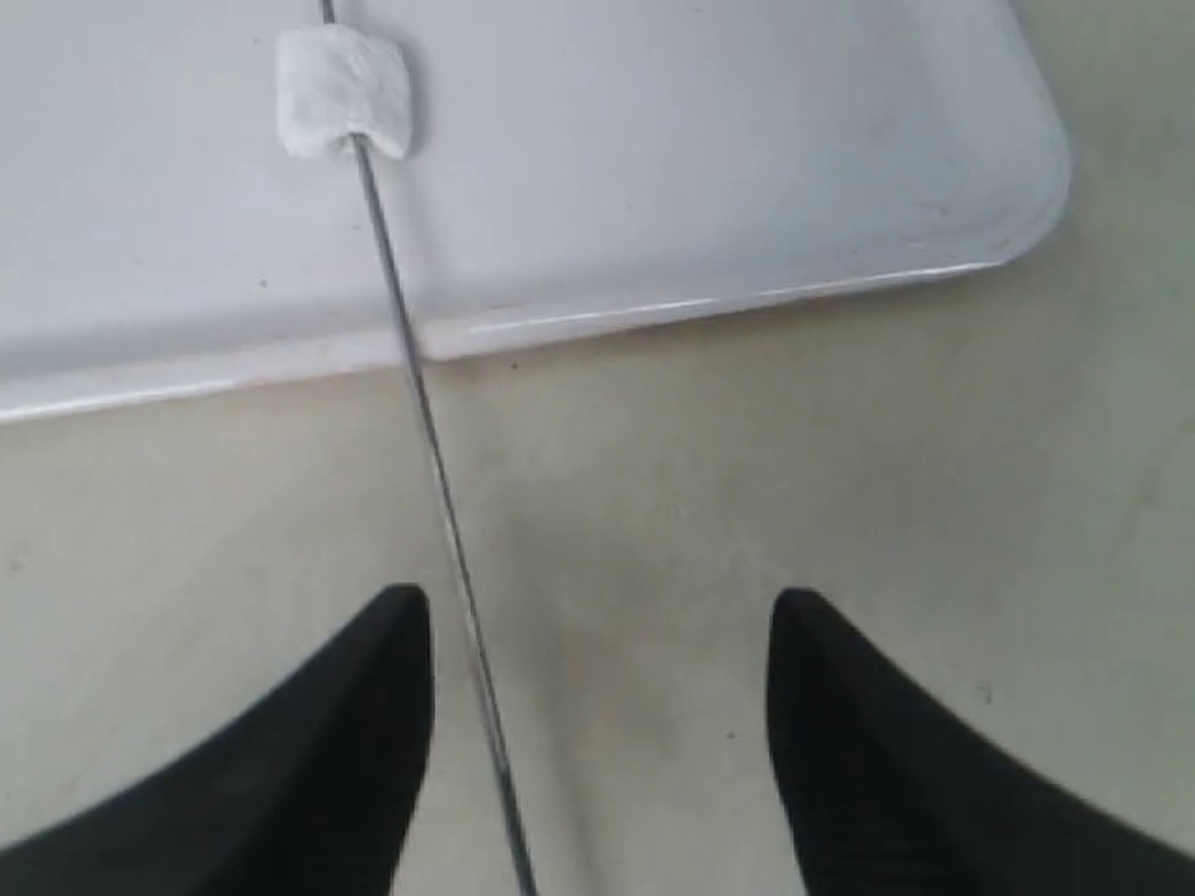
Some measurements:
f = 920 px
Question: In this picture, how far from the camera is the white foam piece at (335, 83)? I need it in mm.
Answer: 180 mm

